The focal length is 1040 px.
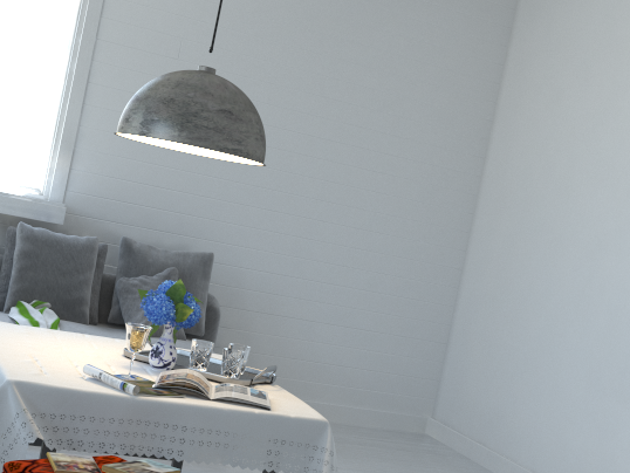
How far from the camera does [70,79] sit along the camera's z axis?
7032 mm

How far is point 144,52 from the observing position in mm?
7158

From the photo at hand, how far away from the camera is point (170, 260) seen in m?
6.87

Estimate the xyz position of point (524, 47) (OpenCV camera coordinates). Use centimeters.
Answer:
(158, -143, 781)

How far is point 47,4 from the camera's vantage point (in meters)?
7.00

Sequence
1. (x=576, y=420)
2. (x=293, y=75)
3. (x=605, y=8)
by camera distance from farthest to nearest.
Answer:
1. (x=293, y=75)
2. (x=605, y=8)
3. (x=576, y=420)

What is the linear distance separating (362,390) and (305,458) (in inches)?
166

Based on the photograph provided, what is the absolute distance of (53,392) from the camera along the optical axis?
3371mm

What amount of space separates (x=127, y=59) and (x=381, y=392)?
10.1 feet

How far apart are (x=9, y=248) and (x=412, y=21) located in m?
3.36

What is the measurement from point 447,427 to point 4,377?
192 inches

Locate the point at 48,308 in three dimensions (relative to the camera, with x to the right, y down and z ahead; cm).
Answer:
(-159, 43, 628)

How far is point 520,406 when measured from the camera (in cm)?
692

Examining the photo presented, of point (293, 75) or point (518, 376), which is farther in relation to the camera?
point (293, 75)

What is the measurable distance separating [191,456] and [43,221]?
388cm

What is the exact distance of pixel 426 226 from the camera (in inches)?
313

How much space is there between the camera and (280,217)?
756 centimetres

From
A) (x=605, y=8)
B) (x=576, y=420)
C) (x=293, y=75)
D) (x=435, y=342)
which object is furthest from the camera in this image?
(x=435, y=342)

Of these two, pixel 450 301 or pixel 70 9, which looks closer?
pixel 70 9

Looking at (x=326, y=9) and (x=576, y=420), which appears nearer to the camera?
(x=576, y=420)

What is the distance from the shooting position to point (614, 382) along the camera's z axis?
19.8 ft

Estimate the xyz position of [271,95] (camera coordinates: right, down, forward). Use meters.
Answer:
(-0.31, -1.01, 7.47)

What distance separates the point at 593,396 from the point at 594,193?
51.4 inches
